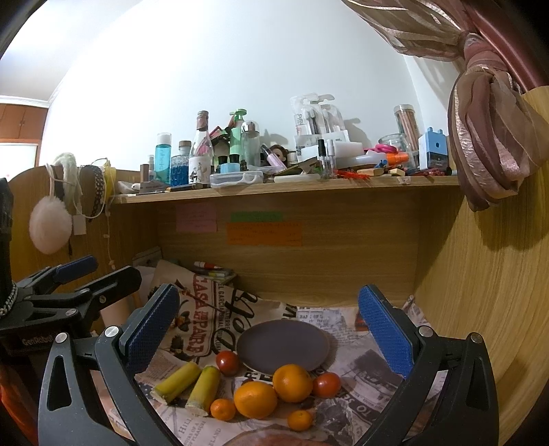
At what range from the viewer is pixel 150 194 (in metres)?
0.376

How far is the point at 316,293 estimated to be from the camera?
53.6cm

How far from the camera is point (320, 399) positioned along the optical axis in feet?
0.815

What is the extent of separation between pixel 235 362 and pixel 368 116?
637 millimetres

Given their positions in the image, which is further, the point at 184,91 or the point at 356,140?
the point at 184,91

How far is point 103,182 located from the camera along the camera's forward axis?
38.2 centimetres

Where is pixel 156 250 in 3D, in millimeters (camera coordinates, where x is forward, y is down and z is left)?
(620, 75, 367)

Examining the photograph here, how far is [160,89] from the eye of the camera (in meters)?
0.595

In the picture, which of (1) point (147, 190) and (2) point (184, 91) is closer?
(1) point (147, 190)

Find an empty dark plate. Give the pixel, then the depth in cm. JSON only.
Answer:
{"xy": [282, 344], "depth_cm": 41.2}

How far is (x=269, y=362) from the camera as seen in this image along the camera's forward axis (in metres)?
0.354

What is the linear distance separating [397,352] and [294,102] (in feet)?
1.714

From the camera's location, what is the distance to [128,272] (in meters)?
0.120

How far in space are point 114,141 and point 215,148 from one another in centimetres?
58.0

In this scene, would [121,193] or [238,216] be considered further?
[238,216]

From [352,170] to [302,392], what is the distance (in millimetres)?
349

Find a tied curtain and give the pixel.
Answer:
[487,137]

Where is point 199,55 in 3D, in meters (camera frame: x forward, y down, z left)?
(0.542, -0.618, 0.247)

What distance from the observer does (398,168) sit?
277 mm
